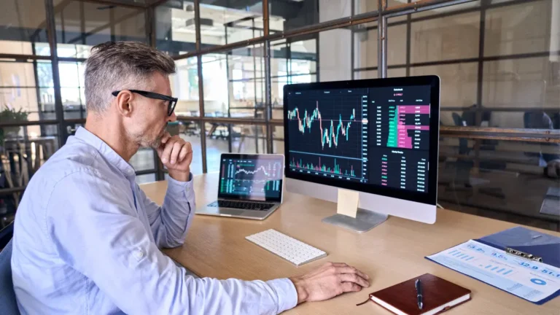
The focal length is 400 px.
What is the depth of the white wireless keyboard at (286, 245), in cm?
128.9
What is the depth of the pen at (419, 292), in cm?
95.0
